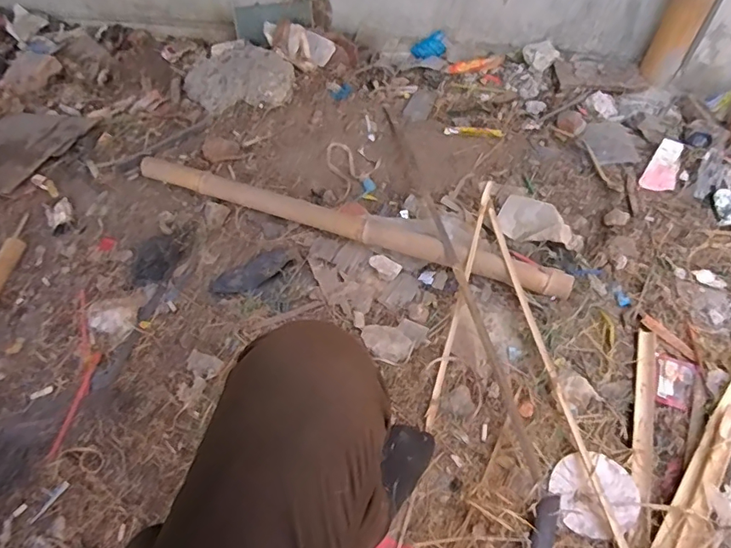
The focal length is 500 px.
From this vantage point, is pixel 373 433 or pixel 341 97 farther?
pixel 341 97

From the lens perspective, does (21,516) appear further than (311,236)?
No

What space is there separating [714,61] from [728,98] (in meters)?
0.10

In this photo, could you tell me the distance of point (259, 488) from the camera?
35.3 centimetres

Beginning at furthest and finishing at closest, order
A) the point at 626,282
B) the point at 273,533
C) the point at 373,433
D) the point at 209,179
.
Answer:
the point at 209,179 → the point at 626,282 → the point at 373,433 → the point at 273,533

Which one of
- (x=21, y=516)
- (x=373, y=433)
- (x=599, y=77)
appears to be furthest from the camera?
(x=599, y=77)

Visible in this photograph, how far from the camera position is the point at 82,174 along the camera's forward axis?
1186 mm

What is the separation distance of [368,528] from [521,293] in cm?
50.5

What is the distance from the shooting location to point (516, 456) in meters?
0.79

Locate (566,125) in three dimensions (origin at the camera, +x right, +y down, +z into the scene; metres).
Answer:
(0.485, -0.359, 1.195)

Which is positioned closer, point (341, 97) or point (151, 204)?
point (151, 204)

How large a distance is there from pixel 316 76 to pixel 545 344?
92.6 centimetres

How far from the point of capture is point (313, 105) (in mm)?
1279

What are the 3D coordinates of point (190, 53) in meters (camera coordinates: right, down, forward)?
(-0.528, -0.666, 1.493)

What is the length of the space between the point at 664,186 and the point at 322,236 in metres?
0.76

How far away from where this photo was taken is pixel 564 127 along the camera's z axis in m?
1.19

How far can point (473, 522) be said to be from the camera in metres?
0.74

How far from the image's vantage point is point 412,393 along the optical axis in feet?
2.82

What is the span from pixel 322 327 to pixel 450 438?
510mm

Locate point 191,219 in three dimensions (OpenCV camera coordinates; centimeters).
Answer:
(-38.0, -12.0, 108.0)

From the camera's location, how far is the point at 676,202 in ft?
3.50

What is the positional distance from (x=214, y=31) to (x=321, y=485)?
1515 mm

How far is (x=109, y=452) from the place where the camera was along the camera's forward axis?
80.7 centimetres
